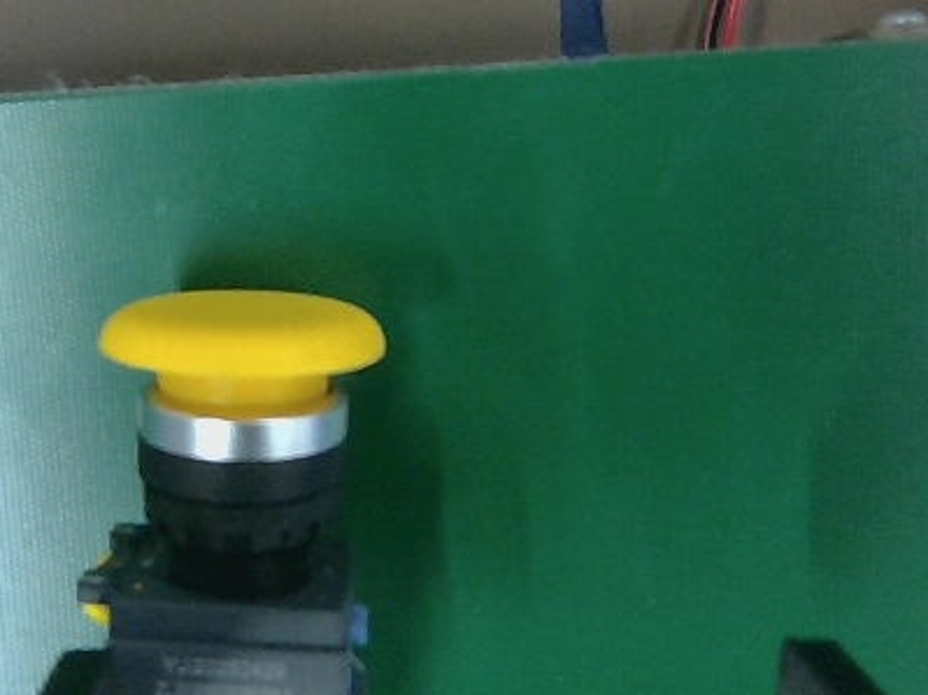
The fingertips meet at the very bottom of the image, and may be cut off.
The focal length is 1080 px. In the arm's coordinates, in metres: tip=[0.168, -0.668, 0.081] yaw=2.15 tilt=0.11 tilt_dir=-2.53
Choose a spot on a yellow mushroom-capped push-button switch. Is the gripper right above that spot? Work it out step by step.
Yellow mushroom-capped push-button switch: at (238, 419)
Going straight down, the gripper lands at: (436, 633)
Gap right in the image: about -0.028 m
Gap up in the image: about 0.039 m
Image right, in the arm's axes = (cos(yaw), sin(yaw)) = (cos(2.15), sin(2.15)) = (-0.547, 0.837)
Image up, in the arm's axes = (-sin(yaw), cos(yaw)) = (-0.837, -0.547)
Move = gap right * image right + gap up * image up = -0.028 * (-0.547, 0.837) + 0.039 * (-0.837, -0.547) = (-0.017, -0.045) m
New position = tip + move = (0.168, -0.668) + (-0.017, -0.045) = (0.151, -0.713) m
Distance to move = sqrt((-0.017)^2 + (-0.045)^2) = 0.048 m
Lined up (within 0.02 m)? 0.048 >= 0.02, so no
